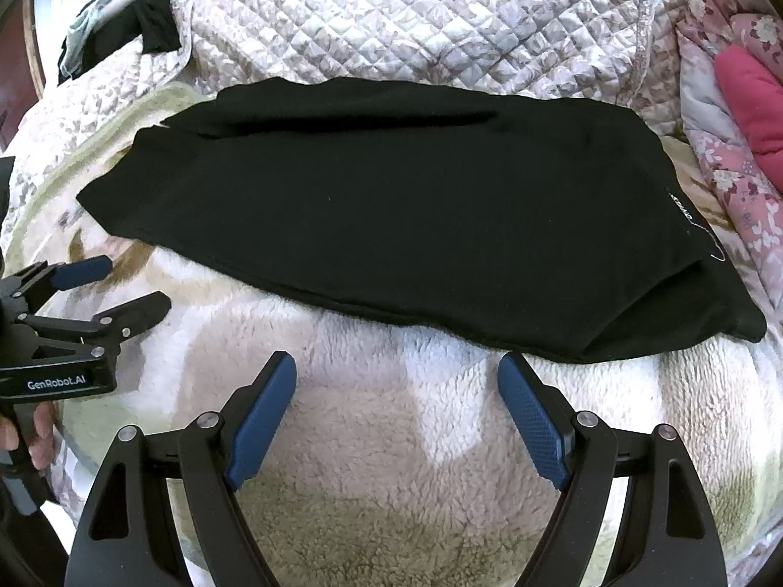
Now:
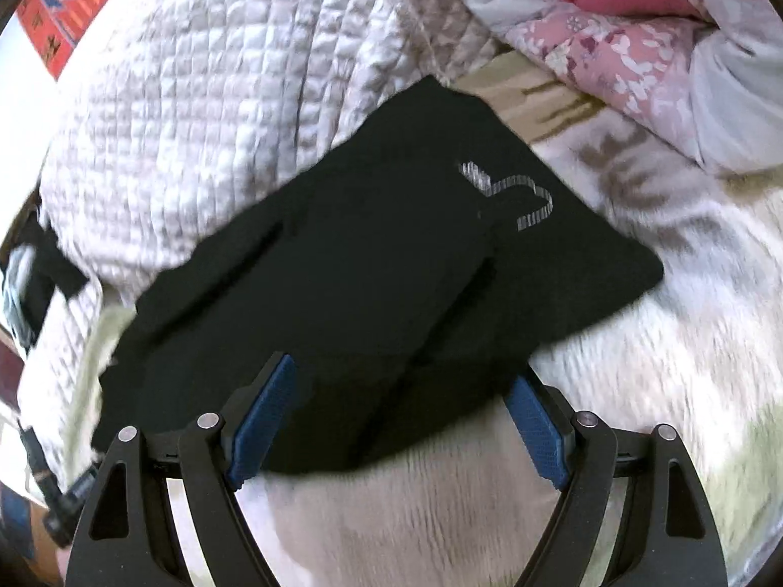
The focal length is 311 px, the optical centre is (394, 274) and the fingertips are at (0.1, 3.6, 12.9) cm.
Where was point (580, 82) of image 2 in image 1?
[731, 205]
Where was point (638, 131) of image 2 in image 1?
[751, 262]
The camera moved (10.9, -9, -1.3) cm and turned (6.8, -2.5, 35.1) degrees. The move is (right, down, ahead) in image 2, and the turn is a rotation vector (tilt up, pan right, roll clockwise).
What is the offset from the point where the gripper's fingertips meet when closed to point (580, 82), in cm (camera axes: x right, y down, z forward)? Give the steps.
Match in image 1: (731, 205)
Lens distortion: too large to triangulate
Estimated depth ≈ 19.1 cm
Right of the camera ≈ 15.8 cm
Down from the camera ≈ -16.4 cm
Offset = (right, down, depth) − fingertips = (15.8, -16.4, 19.1) − (0.1, 3.6, 12.9) = (15.7, -20.0, 6.2) cm
If I closed now, would that point be between the fingertips? no
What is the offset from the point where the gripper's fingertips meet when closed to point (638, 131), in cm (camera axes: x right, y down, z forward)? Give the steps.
Match in image 1: (751, 262)
Lens distortion: too large to triangulate
Estimated depth ≈ 14.8 cm
Right of the camera ≈ 16.9 cm
Down from the camera ≈ -10.0 cm
Offset = (right, down, depth) − fingertips = (16.9, -10.0, 14.8) − (0.1, 3.6, 12.9) = (16.8, -13.6, 1.9) cm
If I closed now, would that point be between the fingertips? no
